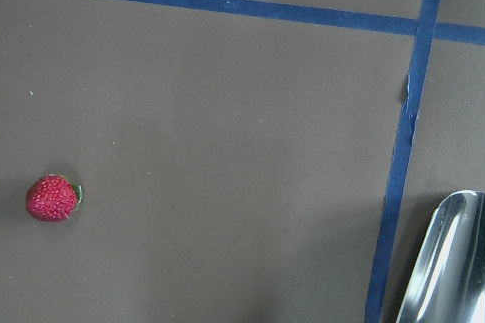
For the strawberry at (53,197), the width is 3 cm.
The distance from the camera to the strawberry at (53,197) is 30 cm.
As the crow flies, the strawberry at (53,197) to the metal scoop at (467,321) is 26 cm.
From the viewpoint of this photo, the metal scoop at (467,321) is 26 cm away.
